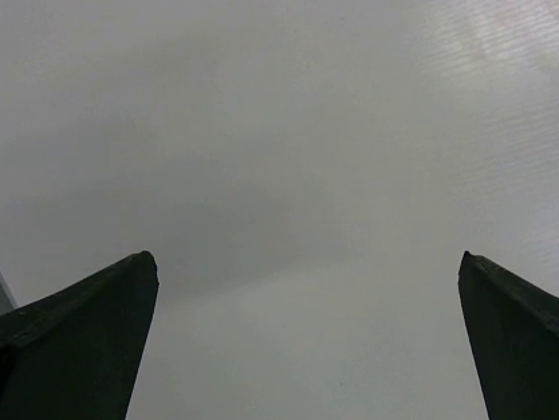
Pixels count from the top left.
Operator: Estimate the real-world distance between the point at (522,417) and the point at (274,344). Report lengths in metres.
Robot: 0.280
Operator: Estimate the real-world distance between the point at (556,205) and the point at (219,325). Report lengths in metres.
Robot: 0.237
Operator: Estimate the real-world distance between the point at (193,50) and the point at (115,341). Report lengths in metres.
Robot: 0.231
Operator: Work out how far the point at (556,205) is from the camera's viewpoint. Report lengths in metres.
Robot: 0.313
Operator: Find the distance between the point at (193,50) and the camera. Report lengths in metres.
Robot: 0.319
